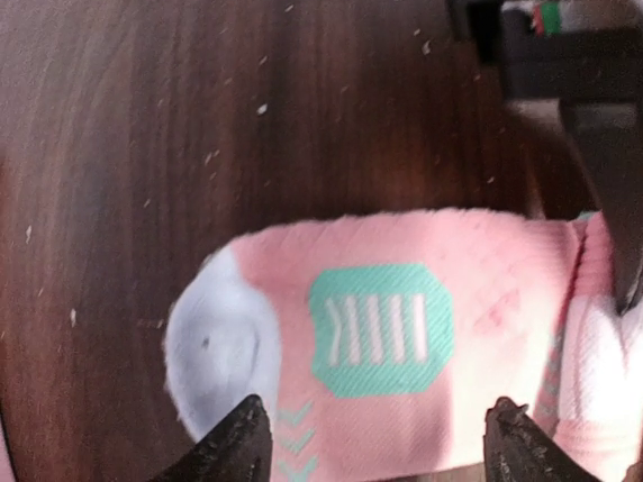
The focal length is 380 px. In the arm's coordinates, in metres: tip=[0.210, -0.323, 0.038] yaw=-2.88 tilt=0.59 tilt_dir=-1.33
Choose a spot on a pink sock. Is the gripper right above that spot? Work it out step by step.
Pink sock: at (406, 319)
Where the gripper would land: (372, 398)
Error right in the picture ≈ 0.010 m
Error up in the picture ≈ 0.026 m
Picture right, in the arm's axes = (cos(yaw), sin(yaw)) = (cos(-2.88), sin(-2.88)) = (-0.966, -0.259)
Picture up, in the arm's axes = (-sin(yaw), cos(yaw)) = (0.259, -0.966)
Move = error right × picture right + error up × picture up = 0.010 × (-0.966, -0.259) + 0.026 × (0.259, -0.966) = (-0.003, -0.028) m
Goal = tip + move = (0.210, -0.323) + (-0.003, -0.028) = (0.207, -0.351) m
Distance to move = √((-0.003)² + (-0.028)²) = 0.028 m
Lined up (within 0.02 m)? 0.028 ≥ 0.02, so no
